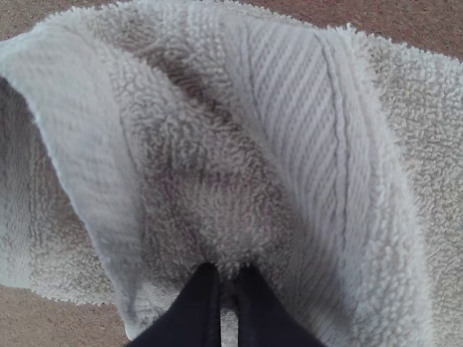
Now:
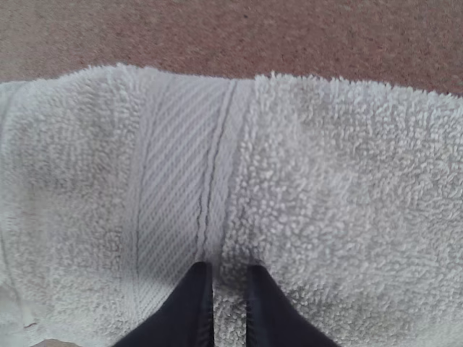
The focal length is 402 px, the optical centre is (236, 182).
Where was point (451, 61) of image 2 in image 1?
out of view
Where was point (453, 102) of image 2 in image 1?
out of view
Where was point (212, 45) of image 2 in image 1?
out of view
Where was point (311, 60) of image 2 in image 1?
[354, 14]
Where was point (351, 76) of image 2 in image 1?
[394, 37]
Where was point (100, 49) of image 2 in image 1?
out of view
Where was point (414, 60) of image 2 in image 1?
[454, 35]
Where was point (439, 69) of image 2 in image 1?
out of view
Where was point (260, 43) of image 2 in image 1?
out of view
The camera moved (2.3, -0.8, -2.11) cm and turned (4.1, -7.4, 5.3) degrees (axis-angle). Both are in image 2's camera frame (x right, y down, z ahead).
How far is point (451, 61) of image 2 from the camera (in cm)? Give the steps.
Match in image 1: out of view, so can't triangulate
Depth by eye ≈ 12.5 cm
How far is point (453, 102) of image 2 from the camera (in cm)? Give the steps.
Match in image 1: out of view, so can't triangulate
Depth by eye ≈ 12.4 cm
